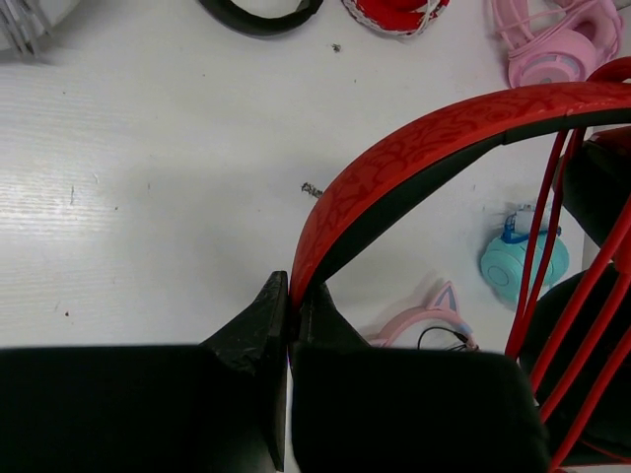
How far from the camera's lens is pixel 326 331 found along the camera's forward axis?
0.294ft

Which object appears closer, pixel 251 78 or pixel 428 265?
pixel 251 78

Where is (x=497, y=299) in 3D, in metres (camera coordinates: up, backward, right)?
(-0.093, -0.607, 0.286)

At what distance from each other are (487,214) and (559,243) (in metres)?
0.108

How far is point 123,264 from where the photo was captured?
0.368 meters

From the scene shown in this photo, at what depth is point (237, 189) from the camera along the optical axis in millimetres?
411

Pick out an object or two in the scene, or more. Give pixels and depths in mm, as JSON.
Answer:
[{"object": "headband", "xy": [414, 149], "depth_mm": 98}]

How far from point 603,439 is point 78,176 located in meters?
0.401

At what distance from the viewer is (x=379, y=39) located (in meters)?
0.472

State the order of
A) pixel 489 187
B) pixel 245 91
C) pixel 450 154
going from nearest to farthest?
pixel 450 154
pixel 245 91
pixel 489 187

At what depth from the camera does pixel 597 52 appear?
0.514 metres

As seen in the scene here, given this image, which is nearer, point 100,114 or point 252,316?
point 252,316

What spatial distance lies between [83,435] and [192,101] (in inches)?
15.68

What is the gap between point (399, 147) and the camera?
0.337 ft

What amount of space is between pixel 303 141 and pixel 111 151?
0.642 feet

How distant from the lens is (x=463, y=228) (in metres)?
0.562

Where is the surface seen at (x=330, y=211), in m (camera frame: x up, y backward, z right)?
(0.008, -0.110, 0.004)

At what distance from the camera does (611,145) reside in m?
0.126
